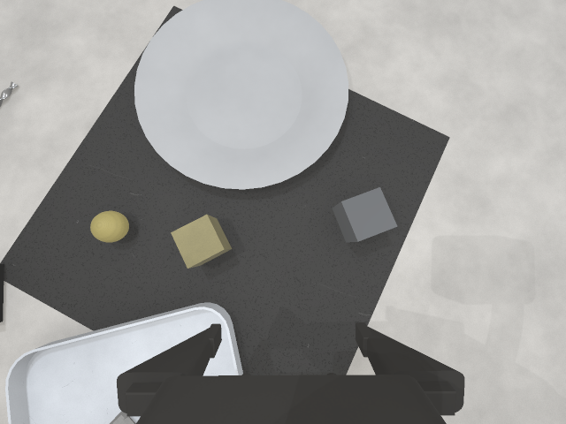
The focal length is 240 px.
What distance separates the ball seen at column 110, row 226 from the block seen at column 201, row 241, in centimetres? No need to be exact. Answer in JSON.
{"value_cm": 9}
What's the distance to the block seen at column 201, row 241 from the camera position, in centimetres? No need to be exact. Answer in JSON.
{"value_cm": 21}
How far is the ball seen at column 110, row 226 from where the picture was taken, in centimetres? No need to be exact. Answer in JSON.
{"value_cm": 22}
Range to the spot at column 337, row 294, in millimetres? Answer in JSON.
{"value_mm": 239}
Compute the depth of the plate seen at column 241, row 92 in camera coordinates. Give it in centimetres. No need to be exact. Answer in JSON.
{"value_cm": 26}
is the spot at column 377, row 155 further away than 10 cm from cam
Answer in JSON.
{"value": true}
